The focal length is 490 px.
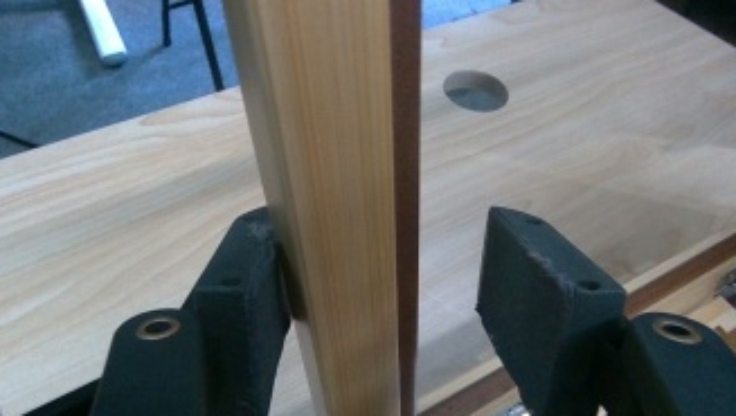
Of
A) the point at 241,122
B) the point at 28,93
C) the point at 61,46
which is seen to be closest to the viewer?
the point at 241,122

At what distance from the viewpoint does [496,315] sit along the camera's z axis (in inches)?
3.97

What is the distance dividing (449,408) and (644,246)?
217 mm

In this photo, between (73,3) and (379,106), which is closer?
(379,106)

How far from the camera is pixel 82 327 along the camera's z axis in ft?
0.78

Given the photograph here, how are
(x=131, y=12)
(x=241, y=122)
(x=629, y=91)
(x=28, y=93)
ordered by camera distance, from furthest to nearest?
(x=131, y=12) → (x=28, y=93) → (x=629, y=91) → (x=241, y=122)

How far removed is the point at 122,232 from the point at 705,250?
0.924ft

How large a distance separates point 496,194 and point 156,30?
4.630 ft

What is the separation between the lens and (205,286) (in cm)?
7.2

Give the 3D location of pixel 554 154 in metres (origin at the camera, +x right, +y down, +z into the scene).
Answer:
(0.129, -0.037, 0.346)

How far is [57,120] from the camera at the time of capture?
1.18m

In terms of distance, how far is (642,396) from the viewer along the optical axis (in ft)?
0.21

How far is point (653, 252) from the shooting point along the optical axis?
299 millimetres

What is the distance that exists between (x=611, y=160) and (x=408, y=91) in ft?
1.05

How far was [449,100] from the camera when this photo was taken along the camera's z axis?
0.38 metres

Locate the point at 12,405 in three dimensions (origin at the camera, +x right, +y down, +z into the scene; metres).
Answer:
(-0.163, 0.091, 0.210)

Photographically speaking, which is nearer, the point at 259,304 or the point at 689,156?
the point at 259,304

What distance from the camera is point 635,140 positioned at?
0.36 m

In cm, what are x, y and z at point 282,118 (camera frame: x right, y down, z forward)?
(-1.2, -1.2, 6.6)

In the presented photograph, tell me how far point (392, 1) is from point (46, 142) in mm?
1322

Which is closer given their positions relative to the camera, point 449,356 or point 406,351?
point 406,351

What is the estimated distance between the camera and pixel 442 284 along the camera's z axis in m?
0.27

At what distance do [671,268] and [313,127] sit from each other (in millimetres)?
167
